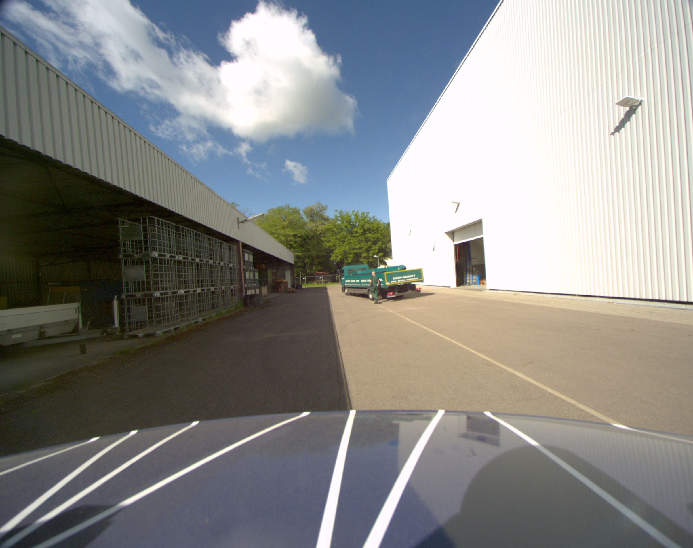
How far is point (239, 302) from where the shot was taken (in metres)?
14.6

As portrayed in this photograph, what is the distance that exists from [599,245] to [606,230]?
0.55 metres

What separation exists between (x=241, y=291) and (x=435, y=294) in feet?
40.0

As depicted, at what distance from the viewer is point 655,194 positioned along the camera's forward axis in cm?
725

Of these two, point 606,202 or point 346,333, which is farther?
point 606,202

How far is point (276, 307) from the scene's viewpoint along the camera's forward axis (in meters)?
15.9

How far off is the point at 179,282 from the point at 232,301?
536 cm

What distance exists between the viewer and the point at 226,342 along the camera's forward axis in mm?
7481

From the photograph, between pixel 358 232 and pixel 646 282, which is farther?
pixel 358 232

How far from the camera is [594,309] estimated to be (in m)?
7.94

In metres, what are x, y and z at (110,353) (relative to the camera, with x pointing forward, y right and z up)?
(6.57, -5.80, -1.96)

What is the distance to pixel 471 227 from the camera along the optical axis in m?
18.0

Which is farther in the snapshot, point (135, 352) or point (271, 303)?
point (271, 303)

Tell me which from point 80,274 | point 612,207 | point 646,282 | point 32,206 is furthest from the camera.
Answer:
point 80,274

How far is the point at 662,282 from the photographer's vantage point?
23.6 feet

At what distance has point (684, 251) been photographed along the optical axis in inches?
264

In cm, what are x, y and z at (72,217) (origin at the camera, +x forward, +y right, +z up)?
(1227, -1238, 255)

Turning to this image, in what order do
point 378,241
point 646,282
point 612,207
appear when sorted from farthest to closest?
point 378,241 → point 612,207 → point 646,282

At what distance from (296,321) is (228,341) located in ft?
9.95

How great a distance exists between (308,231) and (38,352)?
154 ft

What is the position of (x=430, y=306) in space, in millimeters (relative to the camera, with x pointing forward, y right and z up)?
(12406, 4007, -1553)

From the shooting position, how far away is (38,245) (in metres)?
15.6

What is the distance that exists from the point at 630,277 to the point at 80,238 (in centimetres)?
2568
